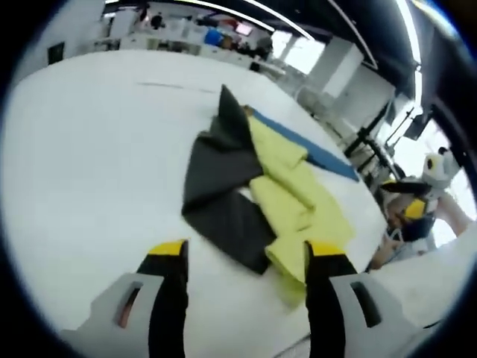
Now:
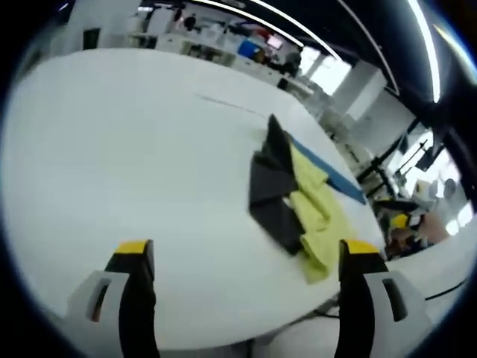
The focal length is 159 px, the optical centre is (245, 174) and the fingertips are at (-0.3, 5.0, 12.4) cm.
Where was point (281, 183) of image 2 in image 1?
[235, 169]
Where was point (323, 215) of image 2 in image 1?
[305, 205]
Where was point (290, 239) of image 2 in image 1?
[253, 252]
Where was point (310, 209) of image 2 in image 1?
[284, 201]
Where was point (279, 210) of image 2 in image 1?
[230, 210]
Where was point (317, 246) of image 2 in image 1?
[295, 255]
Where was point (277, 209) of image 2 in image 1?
[228, 208]
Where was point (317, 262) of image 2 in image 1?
[295, 281]
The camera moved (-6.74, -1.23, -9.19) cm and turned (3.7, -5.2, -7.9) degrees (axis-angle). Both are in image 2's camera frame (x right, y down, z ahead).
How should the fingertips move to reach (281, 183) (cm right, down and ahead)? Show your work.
Same point in image 1: (235, 169)
Lens distortion: small
Without the rotation = (235, 169) rotated by (-3.7, 5.2, 7.9) degrees = (249, 179)
Shift in x = 249 − 281 = -32 px
Pixels from centre = 249 − 245 = 4 px
Depth = (focal length × move right − pixels from centre × move ahead) / shift = (159 × (-6.74) − 4 × (-9.19)) / (-32) = (-1071.66 − (-36.76)) / (-32) = -1034.9 / (-32) = 32.3 cm
Right of the camera ≈ 7.5 cm
Down from the camera ≈ 1.9 cm
From the fingertips = (right, down, depth) − fingertips = (7.5, 1.9, 32.3) − (-0.3, 5.0, 12.4) = (7.8, -3.1, 19.9) cm
Between the fingers? no
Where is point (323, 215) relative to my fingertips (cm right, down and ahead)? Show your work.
Same point in image 1: (305, 205)
Lens distortion: too large to triangulate
Estimated depth ≈ 32.0 cm
Right of the camera ≈ 17.8 cm
Down from the camera ≈ 9.1 cm
From the fingertips = (right, down, depth) − fingertips = (17.8, 9.1, 32.0) − (-0.3, 5.0, 12.4) = (18.1, 4.1, 19.6) cm
Between the fingers? no
